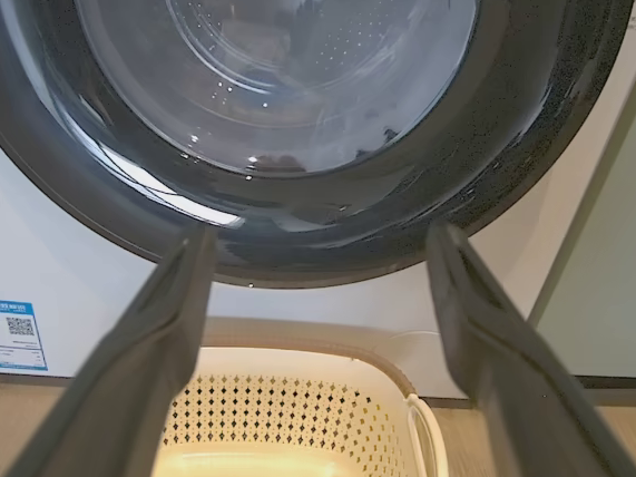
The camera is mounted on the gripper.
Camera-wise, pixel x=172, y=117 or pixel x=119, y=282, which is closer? Pixel x=172, y=117.
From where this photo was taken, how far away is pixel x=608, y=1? 33.4 centimetres.
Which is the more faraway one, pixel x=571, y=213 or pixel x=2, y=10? Pixel x=571, y=213.
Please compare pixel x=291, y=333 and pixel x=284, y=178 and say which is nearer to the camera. Pixel x=284, y=178.
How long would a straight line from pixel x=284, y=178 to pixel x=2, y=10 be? 24.0 centimetres.
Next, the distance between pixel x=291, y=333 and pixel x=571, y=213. 30.4 centimetres.
